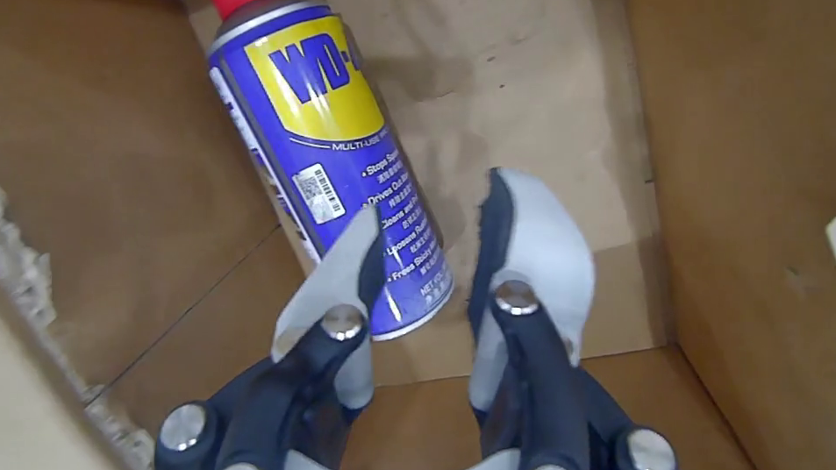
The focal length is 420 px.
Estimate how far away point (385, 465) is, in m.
0.25
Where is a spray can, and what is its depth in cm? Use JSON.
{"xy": [284, 70], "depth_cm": 17.0}
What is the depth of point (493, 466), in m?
0.06
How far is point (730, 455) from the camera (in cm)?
18.5
